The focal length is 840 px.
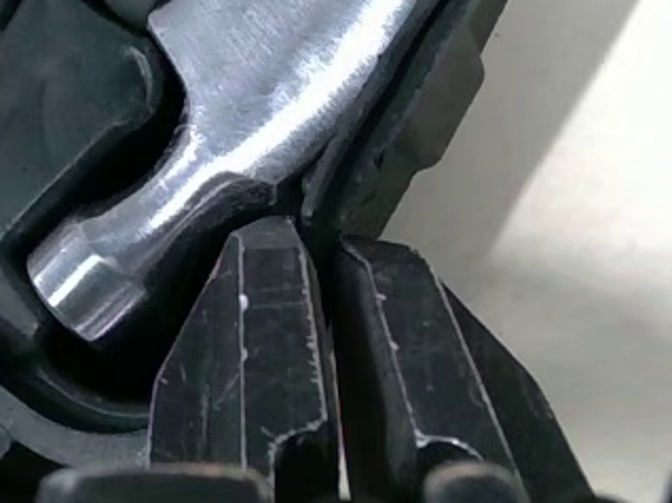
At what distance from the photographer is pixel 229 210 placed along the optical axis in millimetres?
116

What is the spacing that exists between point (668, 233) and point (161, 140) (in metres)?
0.07

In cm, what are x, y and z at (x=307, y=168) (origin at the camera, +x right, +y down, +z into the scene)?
(-0.4, -1.2, 11.7)

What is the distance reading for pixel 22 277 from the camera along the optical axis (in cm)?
12.1

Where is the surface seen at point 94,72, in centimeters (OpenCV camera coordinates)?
(-3.6, -2.7, 12.2)

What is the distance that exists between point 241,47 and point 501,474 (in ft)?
0.23

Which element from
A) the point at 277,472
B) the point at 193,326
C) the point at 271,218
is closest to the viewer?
the point at 277,472

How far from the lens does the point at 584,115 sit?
0.13 meters

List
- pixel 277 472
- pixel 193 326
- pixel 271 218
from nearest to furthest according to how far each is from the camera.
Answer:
pixel 277 472 → pixel 193 326 → pixel 271 218

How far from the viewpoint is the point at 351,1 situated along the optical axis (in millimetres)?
113

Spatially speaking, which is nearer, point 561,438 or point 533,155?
point 561,438

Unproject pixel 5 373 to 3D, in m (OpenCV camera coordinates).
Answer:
(-0.047, 0.017, 0.118)

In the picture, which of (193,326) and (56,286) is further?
(56,286)

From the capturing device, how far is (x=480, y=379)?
75 mm

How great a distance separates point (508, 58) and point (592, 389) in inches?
2.06

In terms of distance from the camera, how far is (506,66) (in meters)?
0.14

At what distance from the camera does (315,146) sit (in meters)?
0.12

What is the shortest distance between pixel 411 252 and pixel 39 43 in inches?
2.64

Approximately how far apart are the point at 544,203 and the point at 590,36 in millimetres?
27

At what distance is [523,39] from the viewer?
135 mm

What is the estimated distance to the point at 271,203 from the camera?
0.12 metres

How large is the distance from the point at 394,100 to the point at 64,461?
0.226 feet

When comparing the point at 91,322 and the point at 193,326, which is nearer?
the point at 193,326
